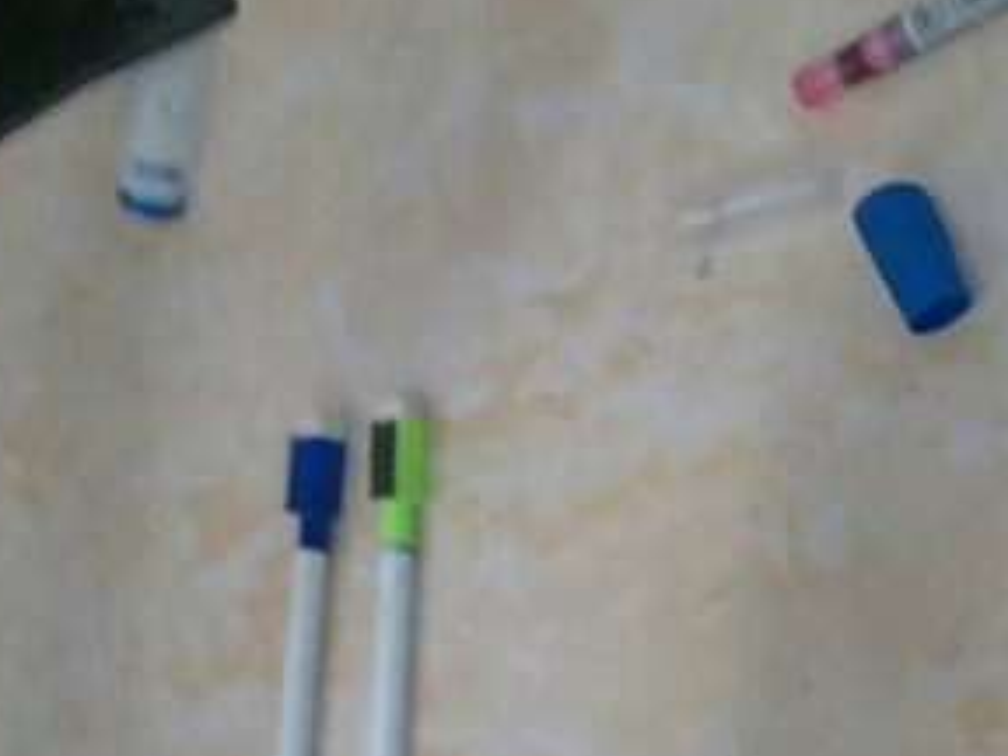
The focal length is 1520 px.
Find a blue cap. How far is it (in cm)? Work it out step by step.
Location: (901, 222)
Endpoints: (883, 191), (952, 324)
Span in the image = √((952 − 883)² + (324 − 191)²) = 150 px
Physical span ≈ 3.3 cm
Distance = focal length × physical span ÷ span in the image = 1520 × 3.3 ÷ 150 = 33.4 cm
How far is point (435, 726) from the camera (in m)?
0.41
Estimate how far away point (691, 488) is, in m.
0.37
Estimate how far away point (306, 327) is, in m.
0.46
